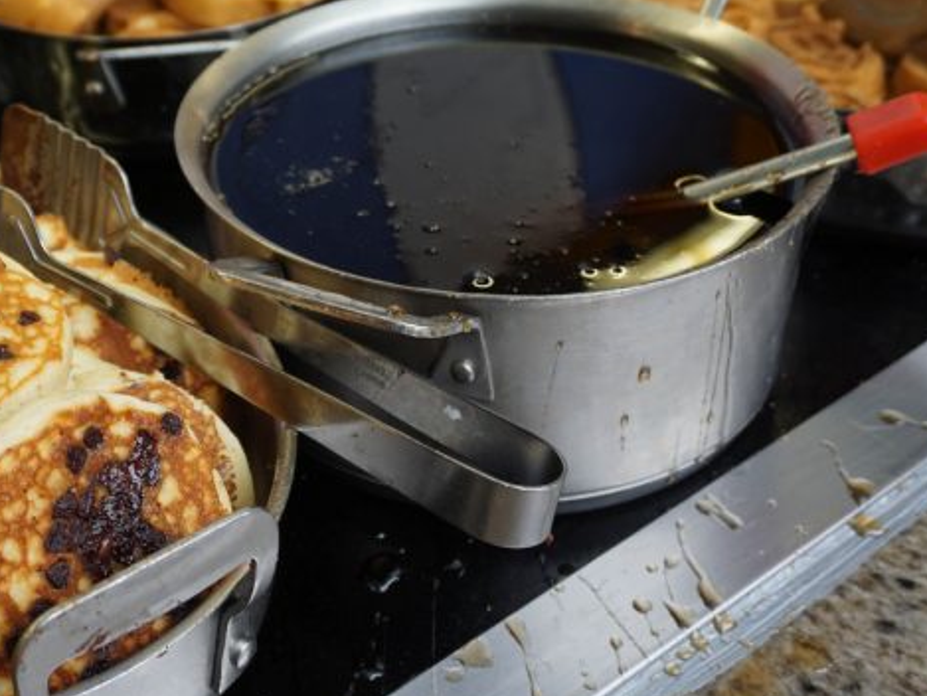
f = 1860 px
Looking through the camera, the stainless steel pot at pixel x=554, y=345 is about 567 mm away.
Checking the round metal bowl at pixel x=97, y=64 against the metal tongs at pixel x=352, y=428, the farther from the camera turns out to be the round metal bowl.
